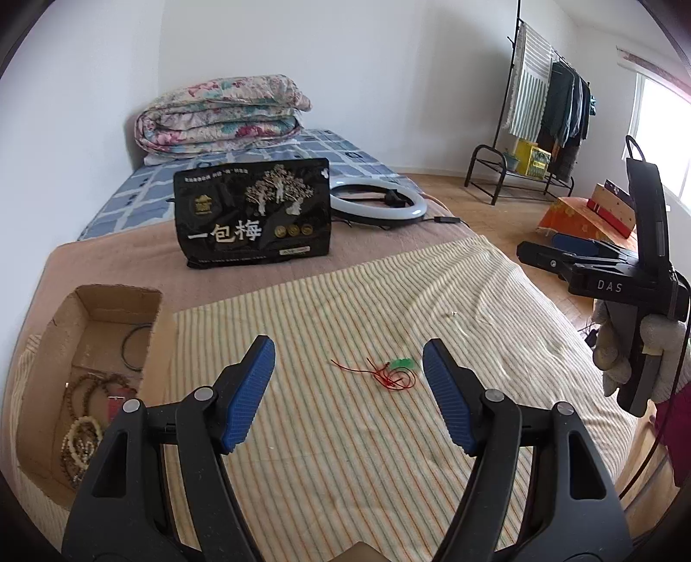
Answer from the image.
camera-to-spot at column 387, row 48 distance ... 122.4 centimetres
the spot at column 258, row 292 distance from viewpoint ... 34.3 centimetres
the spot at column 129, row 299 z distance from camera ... 24.2 centimetres
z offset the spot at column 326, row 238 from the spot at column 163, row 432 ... 35.2 centimetres
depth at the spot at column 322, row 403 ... 23.9 centimetres
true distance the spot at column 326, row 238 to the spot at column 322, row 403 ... 24.9 centimetres
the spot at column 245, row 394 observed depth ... 8.0 centimetres
